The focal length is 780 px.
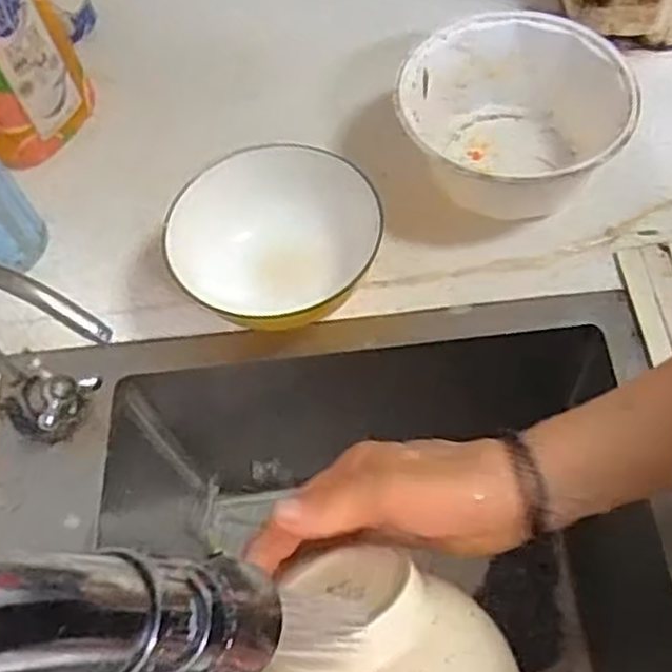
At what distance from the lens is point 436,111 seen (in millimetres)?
602

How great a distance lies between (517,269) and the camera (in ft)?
1.773

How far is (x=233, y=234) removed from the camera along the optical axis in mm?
534

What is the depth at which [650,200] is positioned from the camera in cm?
55.4

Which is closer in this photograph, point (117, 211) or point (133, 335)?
point (133, 335)

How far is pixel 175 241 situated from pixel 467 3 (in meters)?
0.396

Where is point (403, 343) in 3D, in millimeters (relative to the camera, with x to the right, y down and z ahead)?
(47, 5, 526)

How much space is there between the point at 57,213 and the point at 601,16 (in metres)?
0.455

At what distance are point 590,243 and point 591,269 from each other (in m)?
0.021

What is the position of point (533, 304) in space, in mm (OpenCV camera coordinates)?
(139, -22, 529)

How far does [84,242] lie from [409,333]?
25.3cm

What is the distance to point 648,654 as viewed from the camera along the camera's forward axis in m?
0.677

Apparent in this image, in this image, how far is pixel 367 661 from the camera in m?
0.313

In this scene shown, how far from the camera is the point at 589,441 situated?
339 mm

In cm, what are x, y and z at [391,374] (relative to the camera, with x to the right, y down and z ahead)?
(4.0, 2.6, 53.9)

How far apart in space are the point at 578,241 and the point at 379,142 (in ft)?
0.560

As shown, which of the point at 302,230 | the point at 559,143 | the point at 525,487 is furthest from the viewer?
the point at 559,143

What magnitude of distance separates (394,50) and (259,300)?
10.25 inches

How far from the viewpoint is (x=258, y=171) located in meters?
0.523

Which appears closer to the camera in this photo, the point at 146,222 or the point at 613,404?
the point at 613,404

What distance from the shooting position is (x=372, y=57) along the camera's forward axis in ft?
2.132

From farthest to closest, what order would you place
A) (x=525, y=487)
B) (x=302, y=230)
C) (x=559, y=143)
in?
(x=559, y=143) → (x=302, y=230) → (x=525, y=487)

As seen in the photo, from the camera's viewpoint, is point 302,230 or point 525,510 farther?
point 302,230
